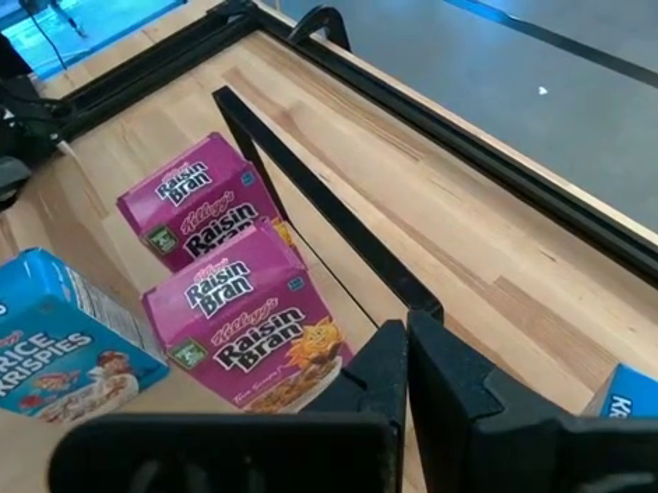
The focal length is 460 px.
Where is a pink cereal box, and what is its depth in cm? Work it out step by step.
Position in the image: (246, 328)
Opposite edges: (189, 372), (316, 291)
Size in pixels = √((316 − 189)² + (372 − 291)²) = 151 px
Physical size ≈ 7.1 cm
Distance from the camera = focal length × physical size / size in pixels = 460 × 7.1 / 151 = 21.6 cm
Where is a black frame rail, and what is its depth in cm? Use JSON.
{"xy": [190, 53], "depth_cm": 64.2}
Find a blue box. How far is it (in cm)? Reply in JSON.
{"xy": [25, 341], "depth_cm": 24.1}
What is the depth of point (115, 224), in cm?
49.4
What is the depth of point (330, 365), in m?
0.285
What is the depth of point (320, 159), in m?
0.490
